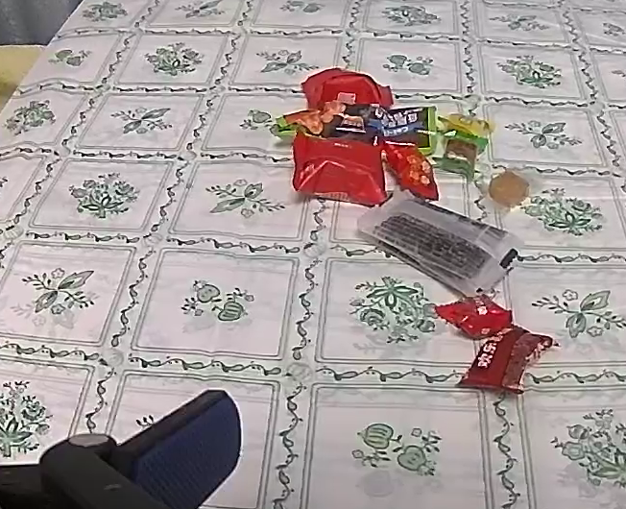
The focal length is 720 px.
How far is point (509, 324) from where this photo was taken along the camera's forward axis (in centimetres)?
35.8

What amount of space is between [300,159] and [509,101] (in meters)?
0.189

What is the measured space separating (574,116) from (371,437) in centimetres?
31.4

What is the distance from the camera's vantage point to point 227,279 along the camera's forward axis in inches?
16.10

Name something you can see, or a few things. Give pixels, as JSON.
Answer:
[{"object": "clear dark-printed sachet", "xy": [442, 241]}]

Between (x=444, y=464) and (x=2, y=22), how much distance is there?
1.151 m

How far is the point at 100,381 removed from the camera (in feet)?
1.191

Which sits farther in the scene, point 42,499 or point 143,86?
point 143,86

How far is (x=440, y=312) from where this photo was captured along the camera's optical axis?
37.9cm

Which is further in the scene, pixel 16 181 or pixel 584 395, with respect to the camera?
pixel 16 181

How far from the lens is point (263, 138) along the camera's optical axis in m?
0.506

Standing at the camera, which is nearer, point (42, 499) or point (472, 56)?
point (42, 499)

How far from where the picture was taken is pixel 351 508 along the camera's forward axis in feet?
1.002

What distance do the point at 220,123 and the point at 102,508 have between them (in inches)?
18.11

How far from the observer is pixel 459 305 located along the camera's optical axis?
1.238ft

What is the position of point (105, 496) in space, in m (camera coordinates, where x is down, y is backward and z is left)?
(0.031, -0.087, 0.028)

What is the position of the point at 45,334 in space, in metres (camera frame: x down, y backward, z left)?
(0.045, -0.387, 0.153)

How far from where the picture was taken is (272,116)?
527mm
